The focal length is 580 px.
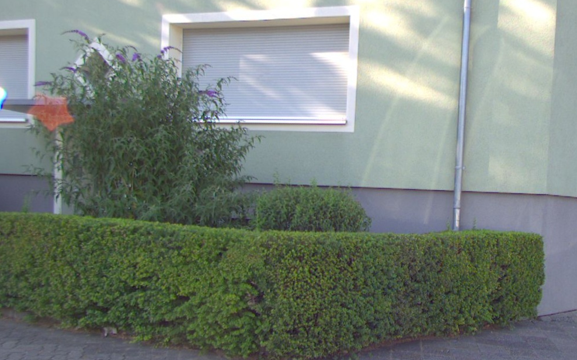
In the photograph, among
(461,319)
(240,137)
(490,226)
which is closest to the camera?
(461,319)

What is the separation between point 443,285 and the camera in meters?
5.89

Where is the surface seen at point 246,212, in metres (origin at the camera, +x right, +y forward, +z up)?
(-0.44, 6.42, -0.34)

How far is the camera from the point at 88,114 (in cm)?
654

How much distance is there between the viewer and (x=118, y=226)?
534 centimetres

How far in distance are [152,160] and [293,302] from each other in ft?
8.37

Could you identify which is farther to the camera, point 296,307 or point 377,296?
point 377,296

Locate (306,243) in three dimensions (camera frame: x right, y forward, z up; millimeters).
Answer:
(153, 4847, -518)

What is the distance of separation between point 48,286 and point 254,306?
2090 millimetres

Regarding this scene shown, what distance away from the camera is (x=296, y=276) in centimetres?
478

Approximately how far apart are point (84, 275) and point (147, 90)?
2.17 meters

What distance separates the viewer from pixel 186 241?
5039 mm

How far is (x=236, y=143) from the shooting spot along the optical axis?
8.89m

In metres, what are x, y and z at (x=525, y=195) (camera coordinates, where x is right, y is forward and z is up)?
(3.16, 7.46, -0.19)

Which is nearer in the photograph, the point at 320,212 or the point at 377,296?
the point at 377,296

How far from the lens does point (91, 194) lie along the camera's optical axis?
7.18m

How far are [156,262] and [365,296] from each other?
73.4 inches

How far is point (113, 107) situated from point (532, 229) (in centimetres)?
506

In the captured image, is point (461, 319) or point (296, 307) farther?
point (461, 319)

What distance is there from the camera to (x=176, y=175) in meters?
6.42

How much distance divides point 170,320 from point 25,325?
150cm

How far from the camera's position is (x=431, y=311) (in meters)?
5.78

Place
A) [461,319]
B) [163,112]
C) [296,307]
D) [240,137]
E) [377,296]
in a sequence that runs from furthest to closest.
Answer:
1. [240,137]
2. [163,112]
3. [461,319]
4. [377,296]
5. [296,307]
